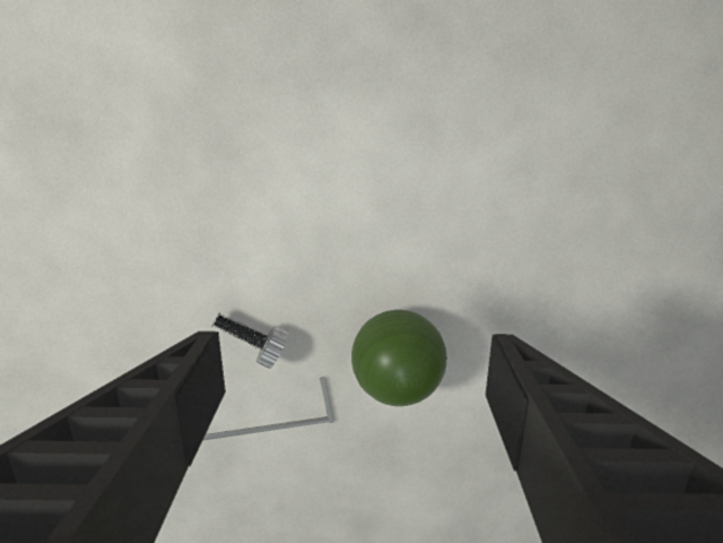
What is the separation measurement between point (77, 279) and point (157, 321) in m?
0.039

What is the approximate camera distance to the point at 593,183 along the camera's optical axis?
0.209 meters

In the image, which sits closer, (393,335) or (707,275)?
(393,335)

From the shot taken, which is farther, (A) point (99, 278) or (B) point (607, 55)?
(A) point (99, 278)

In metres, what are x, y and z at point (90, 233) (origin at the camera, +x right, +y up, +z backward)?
(-0.119, 0.017, -0.208)

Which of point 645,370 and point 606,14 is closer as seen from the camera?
point 606,14

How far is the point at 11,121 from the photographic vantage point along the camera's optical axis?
0.621ft

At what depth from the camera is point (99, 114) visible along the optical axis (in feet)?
0.622

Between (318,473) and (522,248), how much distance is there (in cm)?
16.4

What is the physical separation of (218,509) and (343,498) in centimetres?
7.2

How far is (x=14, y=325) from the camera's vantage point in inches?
8.77

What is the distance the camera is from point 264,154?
19.8cm

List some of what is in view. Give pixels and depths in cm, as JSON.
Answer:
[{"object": "bolt", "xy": [255, 338], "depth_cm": 21.8}, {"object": "hex key", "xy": [285, 424], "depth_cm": 24.8}, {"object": "ball", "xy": [399, 358], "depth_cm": 19.2}]

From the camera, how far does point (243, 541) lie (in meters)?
0.282

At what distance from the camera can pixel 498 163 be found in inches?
8.02

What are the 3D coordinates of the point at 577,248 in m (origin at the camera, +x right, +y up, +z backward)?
(0.100, 0.011, -0.220)

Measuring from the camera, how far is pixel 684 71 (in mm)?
193

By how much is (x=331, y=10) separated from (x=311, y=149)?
0.052 m
